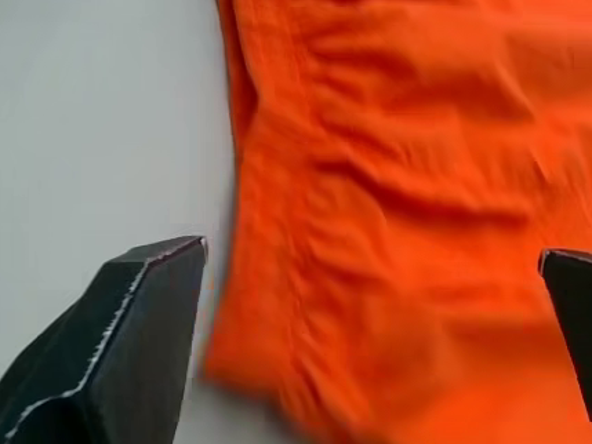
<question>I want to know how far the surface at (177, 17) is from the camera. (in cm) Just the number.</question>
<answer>22.6</answer>
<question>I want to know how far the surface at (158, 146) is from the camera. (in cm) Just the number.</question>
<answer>20.1</answer>
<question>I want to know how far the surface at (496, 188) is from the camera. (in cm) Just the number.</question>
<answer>25.0</answer>
